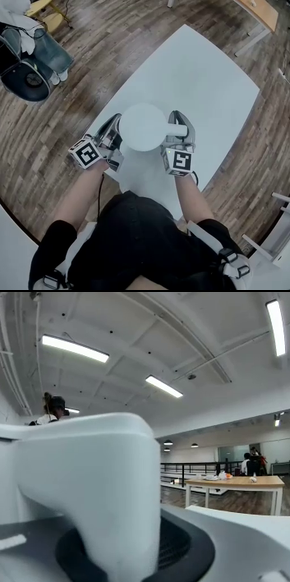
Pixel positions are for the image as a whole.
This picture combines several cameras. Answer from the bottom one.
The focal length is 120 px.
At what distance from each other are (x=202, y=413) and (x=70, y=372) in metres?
4.260

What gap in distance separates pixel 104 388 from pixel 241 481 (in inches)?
177.79

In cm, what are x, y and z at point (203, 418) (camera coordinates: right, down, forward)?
(183.1, -57.4, 369.2)

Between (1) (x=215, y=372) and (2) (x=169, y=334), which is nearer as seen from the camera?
(2) (x=169, y=334)

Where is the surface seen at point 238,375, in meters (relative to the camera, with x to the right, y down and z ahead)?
(2.539, -1.681, 2.739)

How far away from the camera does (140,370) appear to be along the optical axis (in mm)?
3223

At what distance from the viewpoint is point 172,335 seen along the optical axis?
2.063 m

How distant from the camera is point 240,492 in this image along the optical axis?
2.804 metres

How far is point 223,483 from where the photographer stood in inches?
45.58

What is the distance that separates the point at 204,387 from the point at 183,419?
1274 mm

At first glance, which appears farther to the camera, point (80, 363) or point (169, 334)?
point (80, 363)

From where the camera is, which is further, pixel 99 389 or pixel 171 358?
pixel 99 389

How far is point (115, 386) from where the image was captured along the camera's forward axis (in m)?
4.039

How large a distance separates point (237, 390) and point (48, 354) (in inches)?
200.64

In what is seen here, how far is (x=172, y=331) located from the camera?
78.20 inches

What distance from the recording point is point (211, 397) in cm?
353.1

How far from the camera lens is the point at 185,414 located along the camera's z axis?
13.767 ft

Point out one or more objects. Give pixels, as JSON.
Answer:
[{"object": "handle", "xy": [91, 497]}]
